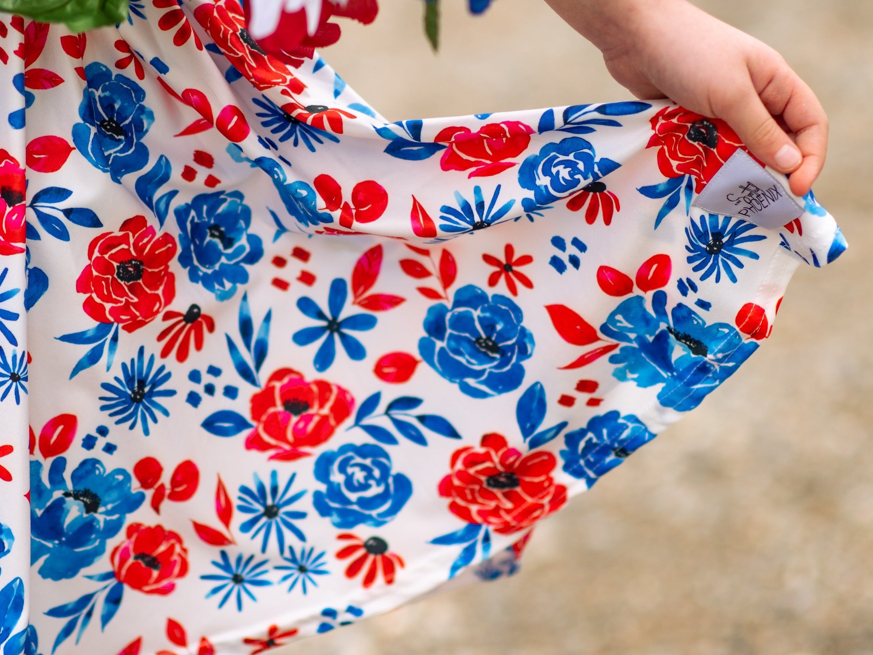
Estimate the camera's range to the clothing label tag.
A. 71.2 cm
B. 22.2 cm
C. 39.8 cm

A

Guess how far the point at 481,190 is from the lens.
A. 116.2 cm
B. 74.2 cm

B

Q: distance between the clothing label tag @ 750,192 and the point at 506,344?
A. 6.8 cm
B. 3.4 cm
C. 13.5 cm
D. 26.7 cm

C

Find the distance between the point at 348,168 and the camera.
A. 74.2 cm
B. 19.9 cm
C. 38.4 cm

A

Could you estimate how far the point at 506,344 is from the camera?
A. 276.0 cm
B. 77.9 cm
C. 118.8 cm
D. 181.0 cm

B

